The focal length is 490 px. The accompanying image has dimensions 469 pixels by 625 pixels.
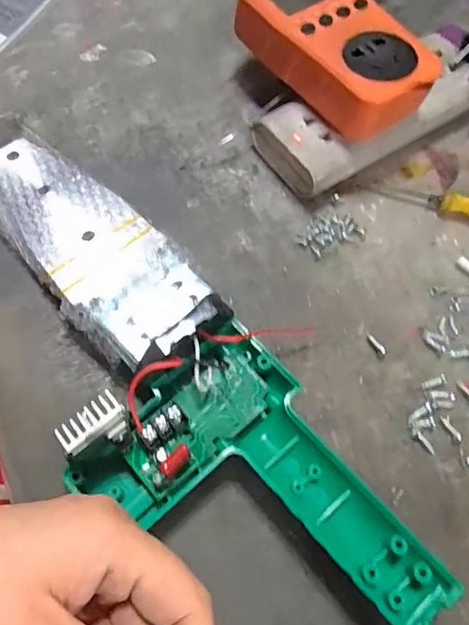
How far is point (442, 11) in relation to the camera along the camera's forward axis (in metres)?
0.427

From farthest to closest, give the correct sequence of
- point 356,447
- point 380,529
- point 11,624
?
point 356,447
point 380,529
point 11,624

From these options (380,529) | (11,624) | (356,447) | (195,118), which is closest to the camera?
(11,624)

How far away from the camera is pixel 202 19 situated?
1.267 feet

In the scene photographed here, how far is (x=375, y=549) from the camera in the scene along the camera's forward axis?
0.233 meters

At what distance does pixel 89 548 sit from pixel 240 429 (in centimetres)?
11.1

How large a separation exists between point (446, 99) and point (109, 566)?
0.344m

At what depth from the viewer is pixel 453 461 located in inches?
11.09

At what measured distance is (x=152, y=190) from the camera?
31.9 cm

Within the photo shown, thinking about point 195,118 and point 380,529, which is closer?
point 380,529

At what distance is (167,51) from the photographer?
36.9 cm

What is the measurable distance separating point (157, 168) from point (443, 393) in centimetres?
21.8

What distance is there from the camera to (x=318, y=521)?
9.25 inches

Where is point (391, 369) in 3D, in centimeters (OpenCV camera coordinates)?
(8.4, 3.3, 29.8)

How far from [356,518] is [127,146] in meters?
0.261

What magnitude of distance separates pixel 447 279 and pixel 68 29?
0.327m

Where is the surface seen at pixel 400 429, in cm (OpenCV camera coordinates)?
(8.4, 6.3, 28.6)

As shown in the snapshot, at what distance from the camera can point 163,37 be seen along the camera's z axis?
14.85 inches

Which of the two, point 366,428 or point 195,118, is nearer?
point 366,428

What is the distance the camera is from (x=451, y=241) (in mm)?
341

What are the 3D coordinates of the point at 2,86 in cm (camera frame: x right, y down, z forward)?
(-17.0, -16.4, 32.7)

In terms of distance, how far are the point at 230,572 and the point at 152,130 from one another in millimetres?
276
